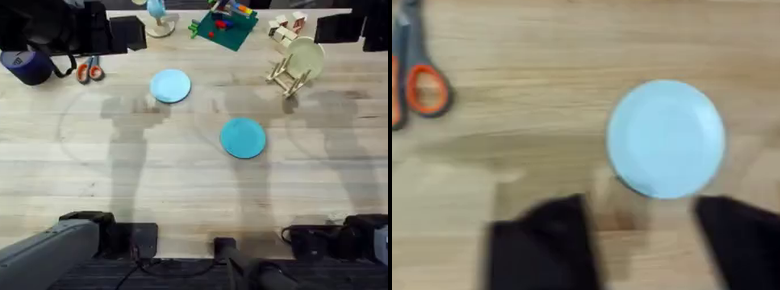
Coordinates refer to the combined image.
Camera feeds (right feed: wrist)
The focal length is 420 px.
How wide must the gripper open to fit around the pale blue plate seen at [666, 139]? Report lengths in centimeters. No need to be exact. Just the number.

12

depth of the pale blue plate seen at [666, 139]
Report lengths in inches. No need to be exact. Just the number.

16

